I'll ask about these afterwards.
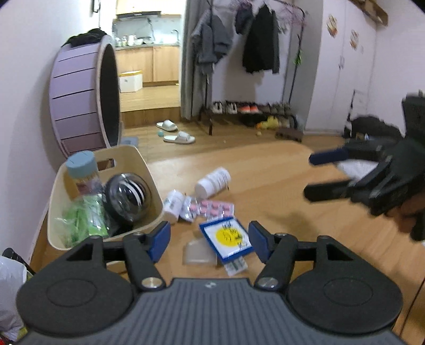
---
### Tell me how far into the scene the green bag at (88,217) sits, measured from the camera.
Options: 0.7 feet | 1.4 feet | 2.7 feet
0.7 feet

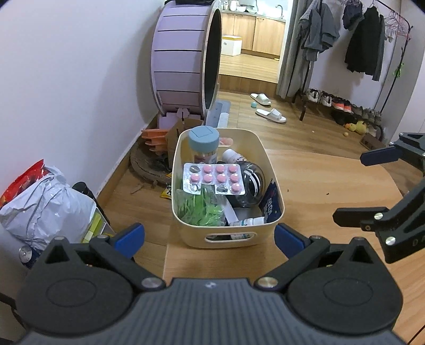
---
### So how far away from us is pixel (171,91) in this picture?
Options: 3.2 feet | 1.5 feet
3.2 feet

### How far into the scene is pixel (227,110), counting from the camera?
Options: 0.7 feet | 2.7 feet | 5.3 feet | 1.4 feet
5.3 feet

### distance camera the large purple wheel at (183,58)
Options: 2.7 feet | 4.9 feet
2.7 feet

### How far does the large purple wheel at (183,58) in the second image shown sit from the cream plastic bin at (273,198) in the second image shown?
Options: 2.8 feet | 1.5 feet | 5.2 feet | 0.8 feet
2.8 feet

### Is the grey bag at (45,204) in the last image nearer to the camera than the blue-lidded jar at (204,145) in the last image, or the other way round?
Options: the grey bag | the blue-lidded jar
the blue-lidded jar

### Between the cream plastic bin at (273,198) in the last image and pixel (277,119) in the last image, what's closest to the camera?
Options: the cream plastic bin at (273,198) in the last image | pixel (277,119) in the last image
the cream plastic bin at (273,198) in the last image

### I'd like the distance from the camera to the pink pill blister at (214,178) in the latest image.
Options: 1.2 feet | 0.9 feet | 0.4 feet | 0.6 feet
0.9 feet

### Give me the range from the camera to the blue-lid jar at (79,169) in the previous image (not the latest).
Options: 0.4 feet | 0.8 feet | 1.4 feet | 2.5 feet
0.8 feet

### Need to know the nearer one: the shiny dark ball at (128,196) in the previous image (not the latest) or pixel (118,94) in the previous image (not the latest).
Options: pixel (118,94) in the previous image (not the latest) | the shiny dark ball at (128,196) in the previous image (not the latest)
the shiny dark ball at (128,196) in the previous image (not the latest)

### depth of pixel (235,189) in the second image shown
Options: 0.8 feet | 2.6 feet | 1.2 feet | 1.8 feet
0.8 feet

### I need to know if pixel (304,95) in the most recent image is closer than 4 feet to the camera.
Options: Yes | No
No

